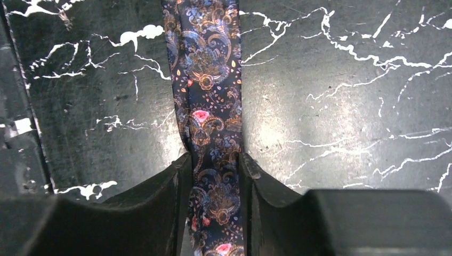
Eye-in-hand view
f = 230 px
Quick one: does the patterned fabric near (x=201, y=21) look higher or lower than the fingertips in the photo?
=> Higher.
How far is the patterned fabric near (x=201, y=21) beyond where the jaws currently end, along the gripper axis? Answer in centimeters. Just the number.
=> 5.4
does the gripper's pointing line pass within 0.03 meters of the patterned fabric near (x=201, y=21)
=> No.
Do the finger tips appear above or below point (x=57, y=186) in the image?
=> Above.
